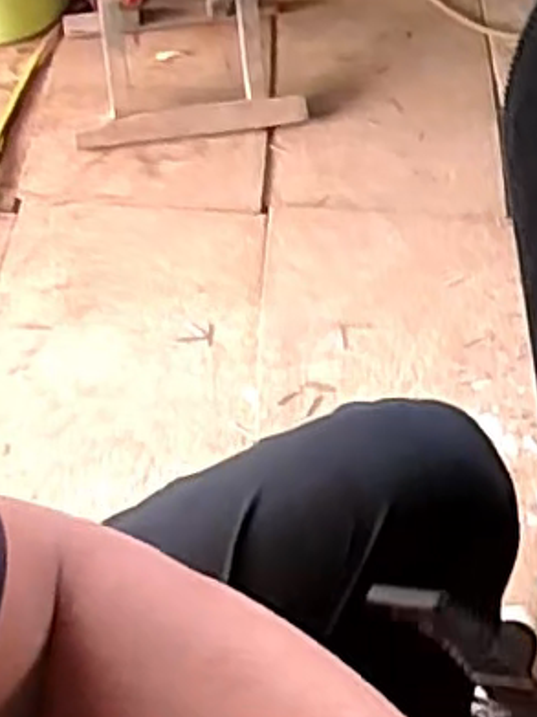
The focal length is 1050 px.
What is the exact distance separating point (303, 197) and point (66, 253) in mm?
285

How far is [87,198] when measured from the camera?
1.25 metres

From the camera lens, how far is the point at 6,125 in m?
1.32

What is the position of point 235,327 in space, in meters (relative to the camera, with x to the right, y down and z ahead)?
(-0.036, -0.036, 1.162)

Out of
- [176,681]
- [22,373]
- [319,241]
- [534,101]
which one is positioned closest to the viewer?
[176,681]

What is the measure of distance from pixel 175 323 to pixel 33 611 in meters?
0.84

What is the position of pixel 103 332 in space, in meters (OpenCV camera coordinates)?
(-0.176, -0.029, 1.144)

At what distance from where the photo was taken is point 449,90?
1340 mm

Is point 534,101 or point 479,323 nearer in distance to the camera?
point 534,101

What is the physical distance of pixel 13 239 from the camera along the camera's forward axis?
121.6 cm

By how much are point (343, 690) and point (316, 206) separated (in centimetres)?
98.5

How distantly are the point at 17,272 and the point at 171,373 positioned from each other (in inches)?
8.40

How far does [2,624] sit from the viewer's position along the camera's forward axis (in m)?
0.31

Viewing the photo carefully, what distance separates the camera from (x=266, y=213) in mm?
1250

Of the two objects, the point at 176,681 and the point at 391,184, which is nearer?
the point at 176,681

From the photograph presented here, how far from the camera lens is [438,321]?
1.17 metres

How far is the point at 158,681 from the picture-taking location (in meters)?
0.30

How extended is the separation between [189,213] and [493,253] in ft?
1.19

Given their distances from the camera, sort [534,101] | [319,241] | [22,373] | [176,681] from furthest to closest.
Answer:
1. [319,241]
2. [22,373]
3. [534,101]
4. [176,681]

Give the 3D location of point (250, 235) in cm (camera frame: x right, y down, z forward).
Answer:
(-2.1, -14.6, 123.6)

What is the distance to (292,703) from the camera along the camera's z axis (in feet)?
0.96

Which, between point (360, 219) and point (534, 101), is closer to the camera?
point (534, 101)

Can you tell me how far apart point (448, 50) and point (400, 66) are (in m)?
0.08
